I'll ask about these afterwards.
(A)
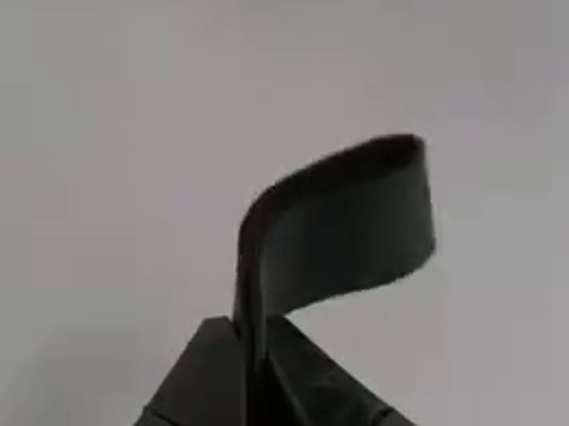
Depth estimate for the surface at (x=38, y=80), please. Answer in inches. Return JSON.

{"value_in": 8.4}

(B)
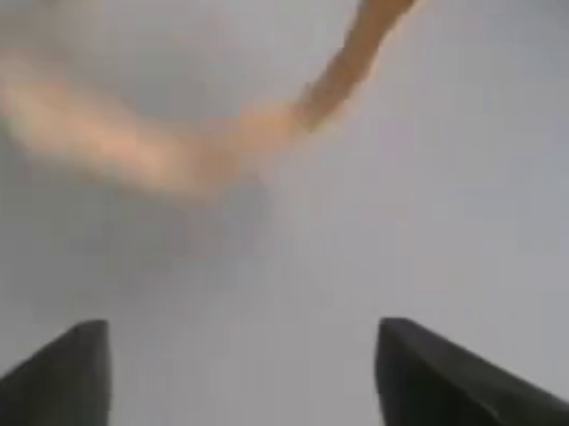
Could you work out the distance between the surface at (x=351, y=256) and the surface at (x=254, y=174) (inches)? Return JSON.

{"value_in": 1.8}

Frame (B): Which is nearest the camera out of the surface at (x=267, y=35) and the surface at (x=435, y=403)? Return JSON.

{"value": "surface at (x=435, y=403)"}

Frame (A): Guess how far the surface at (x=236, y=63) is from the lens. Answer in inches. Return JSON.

{"value_in": 9.6}

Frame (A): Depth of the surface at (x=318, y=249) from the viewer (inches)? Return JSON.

{"value_in": 4.3}

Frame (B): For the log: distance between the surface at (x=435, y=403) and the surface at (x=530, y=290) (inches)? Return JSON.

{"value_in": 7.3}

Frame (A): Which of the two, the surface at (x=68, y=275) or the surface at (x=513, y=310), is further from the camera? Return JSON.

{"value": "surface at (x=513, y=310)"}

